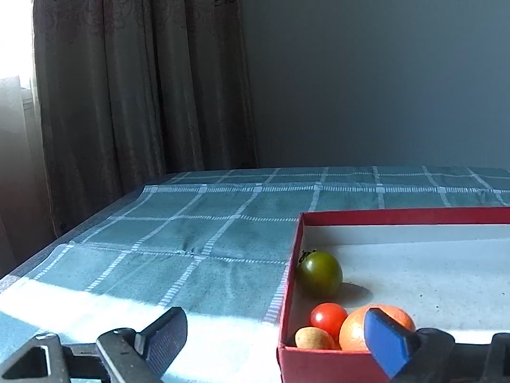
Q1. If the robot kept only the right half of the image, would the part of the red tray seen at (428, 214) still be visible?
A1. yes

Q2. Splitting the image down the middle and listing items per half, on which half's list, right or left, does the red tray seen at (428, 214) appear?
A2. right

